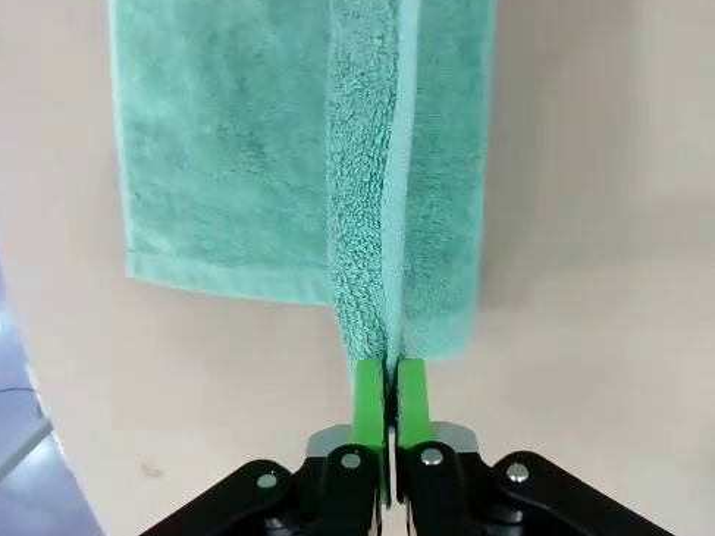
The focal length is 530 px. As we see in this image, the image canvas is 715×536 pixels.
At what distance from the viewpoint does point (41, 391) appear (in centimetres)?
37.8

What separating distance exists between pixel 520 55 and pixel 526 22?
0.050ft

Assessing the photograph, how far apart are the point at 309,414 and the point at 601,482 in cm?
18.5

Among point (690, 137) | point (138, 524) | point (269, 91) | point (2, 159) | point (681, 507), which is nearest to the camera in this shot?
point (690, 137)

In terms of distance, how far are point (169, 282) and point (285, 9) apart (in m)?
0.167

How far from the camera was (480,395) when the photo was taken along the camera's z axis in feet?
0.924

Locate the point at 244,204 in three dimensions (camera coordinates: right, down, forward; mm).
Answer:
(-59, -33, 272)

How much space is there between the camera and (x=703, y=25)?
18.8 centimetres

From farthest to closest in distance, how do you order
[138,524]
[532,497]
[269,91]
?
[138,524], [269,91], [532,497]

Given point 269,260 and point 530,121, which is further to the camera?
point 269,260

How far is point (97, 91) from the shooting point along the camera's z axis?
0.886 ft

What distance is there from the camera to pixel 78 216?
0.995 ft

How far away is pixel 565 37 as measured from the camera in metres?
0.207

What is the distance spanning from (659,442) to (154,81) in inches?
13.82

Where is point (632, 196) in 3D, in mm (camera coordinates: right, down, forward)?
(128, -33, 225)

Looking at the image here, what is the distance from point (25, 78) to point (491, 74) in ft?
0.921

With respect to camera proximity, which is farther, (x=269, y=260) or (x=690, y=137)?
(x=269, y=260)

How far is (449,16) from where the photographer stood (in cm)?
20.6

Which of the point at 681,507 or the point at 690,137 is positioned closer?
the point at 690,137

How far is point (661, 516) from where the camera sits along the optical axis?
0.942ft

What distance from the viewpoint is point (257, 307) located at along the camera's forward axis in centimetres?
29.3

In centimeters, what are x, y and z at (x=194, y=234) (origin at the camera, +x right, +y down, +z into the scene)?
(-9.1, -1.8, 28.6)

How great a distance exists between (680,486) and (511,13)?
0.970ft
